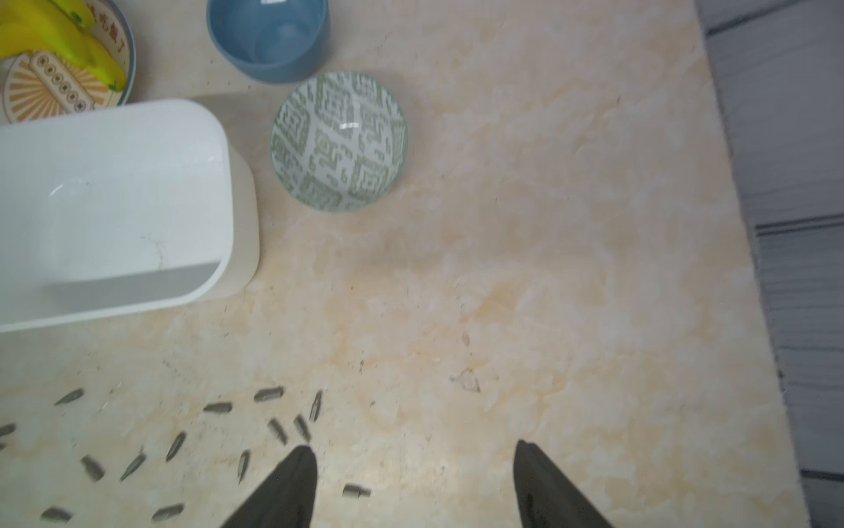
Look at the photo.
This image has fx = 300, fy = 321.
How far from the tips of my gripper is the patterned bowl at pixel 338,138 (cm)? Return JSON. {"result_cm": 28.2}
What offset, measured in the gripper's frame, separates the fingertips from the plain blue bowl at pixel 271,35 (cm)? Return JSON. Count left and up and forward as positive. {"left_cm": 16.7, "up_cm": 16.3, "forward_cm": 33.3}
